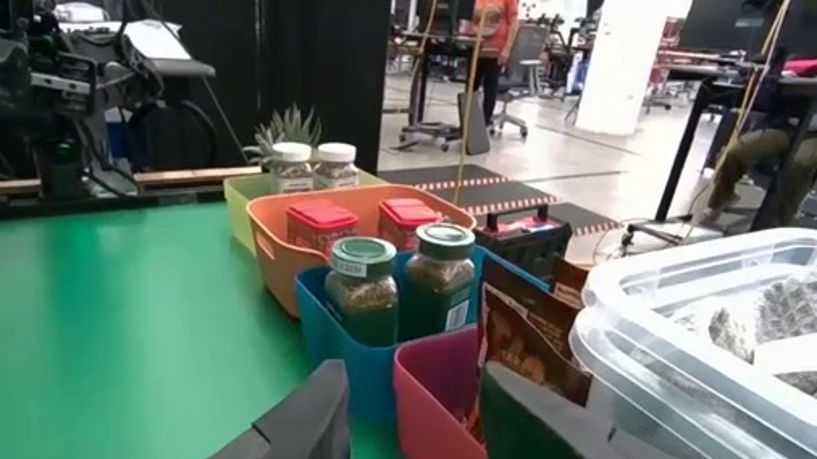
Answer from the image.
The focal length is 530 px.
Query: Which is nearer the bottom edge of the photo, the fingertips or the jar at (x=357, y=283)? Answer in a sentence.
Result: The fingertips are closer to the bottom edge than the jar at (x=357, y=283).
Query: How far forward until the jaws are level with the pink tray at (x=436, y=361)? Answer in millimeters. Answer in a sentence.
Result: Only counting the approach direction, the pink tray at (x=436, y=361) is forward of the fingertip plane by 209 mm.
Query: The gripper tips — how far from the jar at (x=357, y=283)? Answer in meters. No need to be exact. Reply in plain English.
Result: Straight-line range from the fingertips to the jar at (x=357, y=283): 0.24 m.
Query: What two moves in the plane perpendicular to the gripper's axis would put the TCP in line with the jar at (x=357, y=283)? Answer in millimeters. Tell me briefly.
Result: Move 18 mm left and 60 mm down.
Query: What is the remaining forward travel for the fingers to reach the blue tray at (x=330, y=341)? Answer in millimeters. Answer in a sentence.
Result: For the fingertips to be even with the blue tray at (x=330, y=341), the arm must advance 239 mm.
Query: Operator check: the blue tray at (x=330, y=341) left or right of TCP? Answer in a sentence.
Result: The lateral correction needed for the blue tray at (x=330, y=341) is to the left.
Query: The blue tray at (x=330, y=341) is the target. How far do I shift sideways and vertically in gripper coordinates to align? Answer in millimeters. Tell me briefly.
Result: The gripper should go 38 mm left and 107 mm down.
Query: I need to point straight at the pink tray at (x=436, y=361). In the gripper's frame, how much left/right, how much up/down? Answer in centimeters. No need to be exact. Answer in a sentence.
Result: It's 3 cm right and 11 cm down in the gripper's frame.
